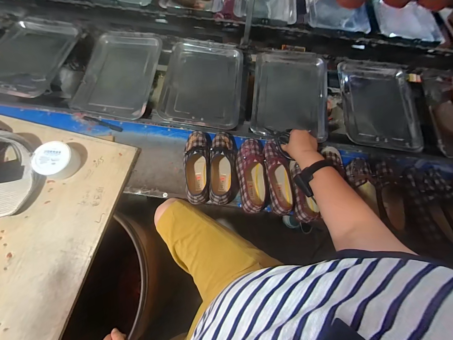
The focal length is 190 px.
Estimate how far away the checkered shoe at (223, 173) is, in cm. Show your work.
Opposite edges: (223, 132), (223, 205)
True size parallel to the image plane: about 22.7 cm
Apparent size = 205 - 132 = 73 px
Depth = focal length * true size / apparent size = 190 * 22.7 / 73 = 59.1 cm
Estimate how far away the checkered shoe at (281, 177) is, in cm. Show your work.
Opposite edges: (273, 139), (284, 215)
True size parallel to the image plane: about 23.5 cm
Apparent size = sqrt((284 - 273)^2 + (215 - 139)^2) = 77 px
Depth = focal length * true size / apparent size = 190 * 23.5 / 77 = 58.0 cm
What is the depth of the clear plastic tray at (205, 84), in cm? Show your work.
Opposite edges: (210, 41), (196, 125)
True size parallel to the image plane: about 31.0 cm
Apparent size = sqrt((210 - 196)^2 + (125 - 41)^2) = 85 px
Depth = focal length * true size / apparent size = 190 * 31.0 / 85 = 69.3 cm
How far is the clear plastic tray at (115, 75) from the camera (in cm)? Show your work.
Opposite edges: (127, 32), (105, 115)
True size parallel to the image plane: about 31.3 cm
Apparent size = sqrt((127 - 105)^2 + (115 - 32)^2) = 86 px
Depth = focal length * true size / apparent size = 190 * 31.3 / 86 = 69.2 cm
